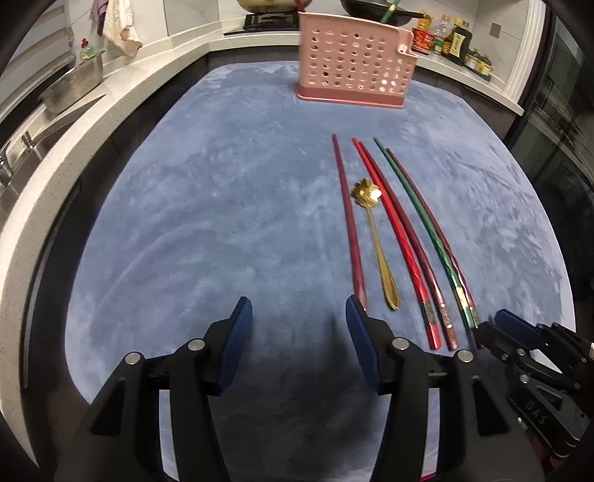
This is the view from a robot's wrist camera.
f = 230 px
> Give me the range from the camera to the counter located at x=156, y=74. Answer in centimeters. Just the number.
30.4
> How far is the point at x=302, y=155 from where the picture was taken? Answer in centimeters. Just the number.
23.3
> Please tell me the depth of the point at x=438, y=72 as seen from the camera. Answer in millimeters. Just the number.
521
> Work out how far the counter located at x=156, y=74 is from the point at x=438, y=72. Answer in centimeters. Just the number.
84.9
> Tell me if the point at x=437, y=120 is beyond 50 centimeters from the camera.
Nope
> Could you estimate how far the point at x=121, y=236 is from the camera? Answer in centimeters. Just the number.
17.8
